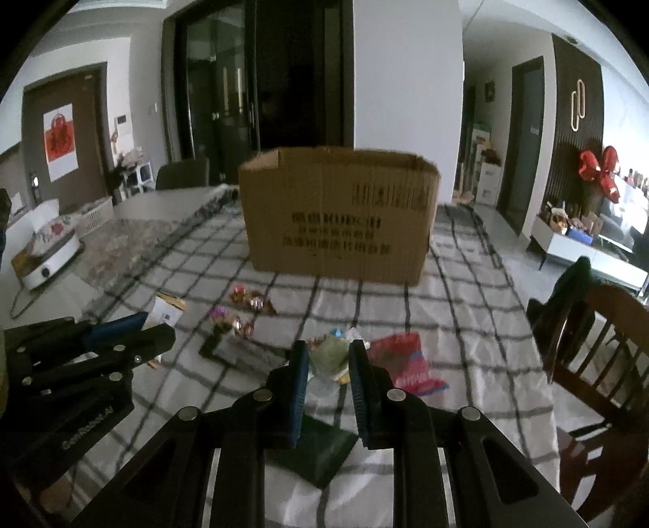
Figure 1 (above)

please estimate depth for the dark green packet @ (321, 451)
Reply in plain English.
From the lens, the dark green packet @ (321, 451) is about 152 millimetres away.
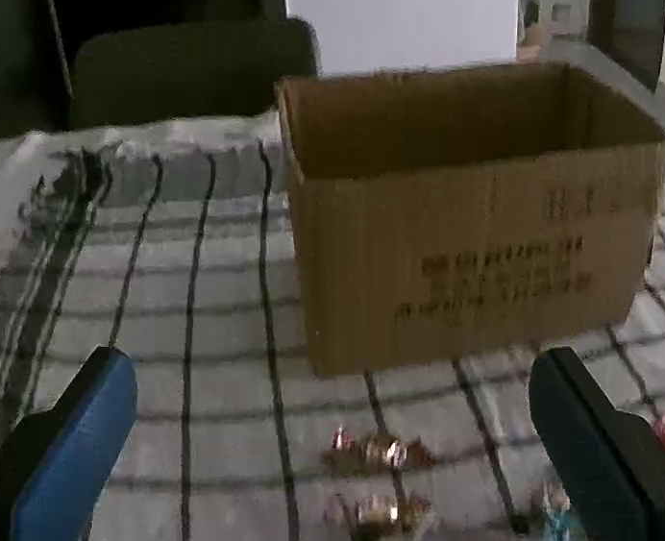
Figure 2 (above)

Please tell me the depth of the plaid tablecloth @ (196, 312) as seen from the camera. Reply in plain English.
The z-distance from the camera to the plaid tablecloth @ (196, 312) is 448 millimetres.
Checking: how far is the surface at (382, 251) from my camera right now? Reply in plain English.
The surface at (382, 251) appears at a camera distance of 322 millimetres.
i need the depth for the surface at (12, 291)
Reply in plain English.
The scene depth at the surface at (12, 291) is 479 millimetres.
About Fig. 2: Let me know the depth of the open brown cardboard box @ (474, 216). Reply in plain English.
The open brown cardboard box @ (474, 216) lies at roughly 315 millimetres from the camera.
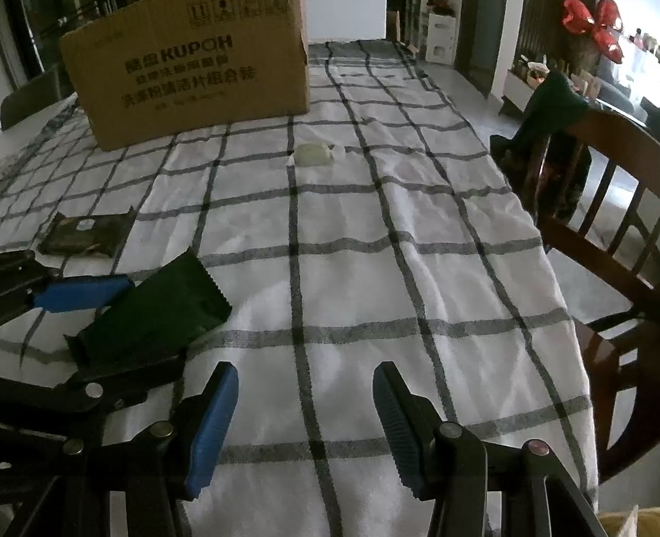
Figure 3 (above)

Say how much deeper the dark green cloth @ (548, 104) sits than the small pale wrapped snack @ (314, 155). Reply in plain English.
From the camera, the dark green cloth @ (548, 104) is more distant than the small pale wrapped snack @ (314, 155) by 41 millimetres.
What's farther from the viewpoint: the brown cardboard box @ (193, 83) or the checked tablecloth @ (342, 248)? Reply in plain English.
Comparing how far the brown cardboard box @ (193, 83) and the checked tablecloth @ (342, 248) are from the camera, the farther is the brown cardboard box.
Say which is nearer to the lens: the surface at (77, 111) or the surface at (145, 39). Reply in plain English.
Comparing the surface at (77, 111) and the surface at (145, 39), the smaller distance from the camera belongs to the surface at (145, 39).
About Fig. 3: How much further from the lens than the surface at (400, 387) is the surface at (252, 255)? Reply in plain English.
The surface at (252, 255) sits deeper in the scene than the surface at (400, 387), by 78 millimetres.
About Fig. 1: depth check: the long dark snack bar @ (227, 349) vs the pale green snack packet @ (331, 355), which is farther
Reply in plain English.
Given the long dark snack bar @ (227, 349) and the pale green snack packet @ (331, 355), the farther one from the lens is the long dark snack bar.
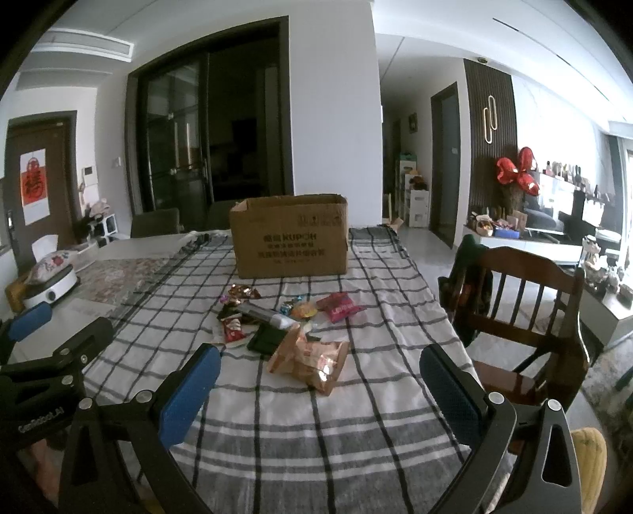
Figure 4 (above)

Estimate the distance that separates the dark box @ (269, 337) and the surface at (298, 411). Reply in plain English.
distance from the dark box @ (269, 337) to the surface at (298, 411) is roughly 120 millimetres
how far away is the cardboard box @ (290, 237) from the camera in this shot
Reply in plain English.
The picture puts the cardboard box @ (290, 237) at a depth of 470 millimetres.
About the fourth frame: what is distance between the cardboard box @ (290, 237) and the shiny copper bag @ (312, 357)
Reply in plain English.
The 3D distance between the cardboard box @ (290, 237) and the shiny copper bag @ (312, 357) comes to 274 millimetres.
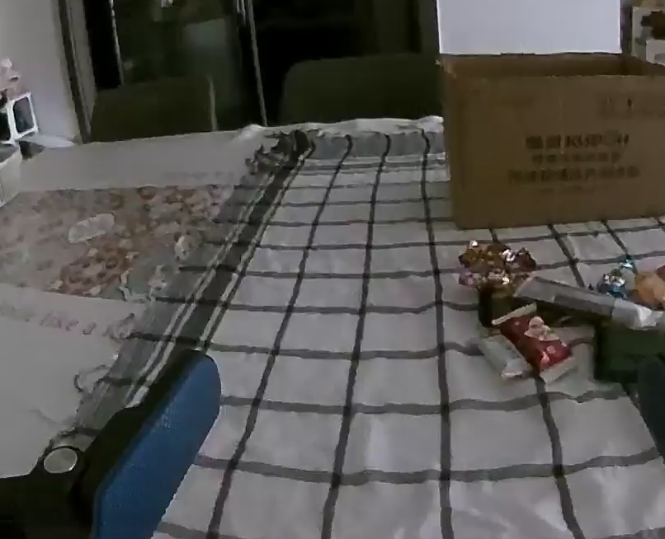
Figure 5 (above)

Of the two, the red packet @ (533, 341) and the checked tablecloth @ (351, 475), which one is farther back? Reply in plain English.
Between the red packet @ (533, 341) and the checked tablecloth @ (351, 475), the more distant from the lens is the red packet.
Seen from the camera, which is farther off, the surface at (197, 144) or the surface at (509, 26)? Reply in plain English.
Comparing the surface at (509, 26) and the surface at (197, 144), the more distant object is the surface at (509, 26).
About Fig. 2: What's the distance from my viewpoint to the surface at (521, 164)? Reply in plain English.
The range from the camera to the surface at (521, 164) is 297 millimetres.
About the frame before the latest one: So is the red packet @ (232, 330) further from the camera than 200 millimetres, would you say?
Yes
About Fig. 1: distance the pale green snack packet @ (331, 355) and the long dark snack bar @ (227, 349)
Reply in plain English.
Straight-line distance, the pale green snack packet @ (331, 355) to the long dark snack bar @ (227, 349): 138 millimetres.
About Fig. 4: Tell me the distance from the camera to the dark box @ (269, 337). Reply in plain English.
The dark box @ (269, 337) has a depth from the camera of 319 millimetres.
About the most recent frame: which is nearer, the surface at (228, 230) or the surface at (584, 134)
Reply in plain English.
When the surface at (228, 230) and the surface at (584, 134) are compared by distance to the camera, the closer is the surface at (584, 134).
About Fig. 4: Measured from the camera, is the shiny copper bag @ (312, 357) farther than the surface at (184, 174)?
No
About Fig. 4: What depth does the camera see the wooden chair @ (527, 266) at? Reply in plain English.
The distance from the camera to the wooden chair @ (527, 266) is 423 millimetres.
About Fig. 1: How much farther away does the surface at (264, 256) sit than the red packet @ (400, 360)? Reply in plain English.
Taking the red packet @ (400, 360) as the reference, the surface at (264, 256) is farther away by 124 millimetres.
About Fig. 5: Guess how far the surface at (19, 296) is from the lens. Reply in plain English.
The range from the camera to the surface at (19, 296) is 499 millimetres.
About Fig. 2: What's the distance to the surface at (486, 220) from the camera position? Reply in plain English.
The range from the camera to the surface at (486, 220) is 318 millimetres.
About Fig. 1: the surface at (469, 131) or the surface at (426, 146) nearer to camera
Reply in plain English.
Of the surface at (469, 131) and the surface at (426, 146), the lower depth value goes to the surface at (426, 146).
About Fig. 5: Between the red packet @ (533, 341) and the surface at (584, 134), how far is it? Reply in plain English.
Straight-line distance, the surface at (584, 134) to the red packet @ (533, 341): 224 millimetres.
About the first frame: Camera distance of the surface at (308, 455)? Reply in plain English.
The distance from the camera to the surface at (308, 455) is 150 millimetres.
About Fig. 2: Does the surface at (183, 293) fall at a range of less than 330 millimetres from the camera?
No
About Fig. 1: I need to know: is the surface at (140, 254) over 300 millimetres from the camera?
Yes
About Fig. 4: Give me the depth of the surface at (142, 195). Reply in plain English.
Looking through the camera, the surface at (142, 195) is about 1732 millimetres away.
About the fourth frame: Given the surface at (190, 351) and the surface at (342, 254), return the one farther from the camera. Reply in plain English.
Looking at the surface at (190, 351) and the surface at (342, 254), the one further back is the surface at (342, 254).
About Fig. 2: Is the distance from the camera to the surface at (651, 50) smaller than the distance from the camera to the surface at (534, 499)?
No
